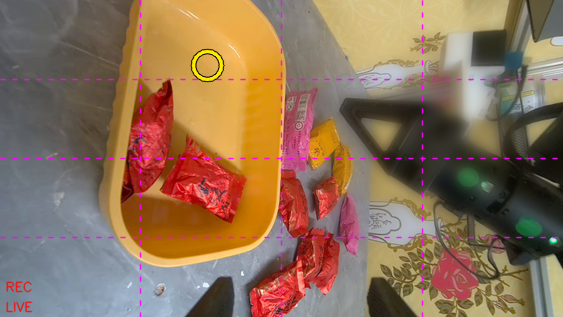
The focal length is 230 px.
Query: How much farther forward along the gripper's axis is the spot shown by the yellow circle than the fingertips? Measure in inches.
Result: ~9.1 inches
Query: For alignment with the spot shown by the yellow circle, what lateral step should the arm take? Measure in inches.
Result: left: 4.2 inches
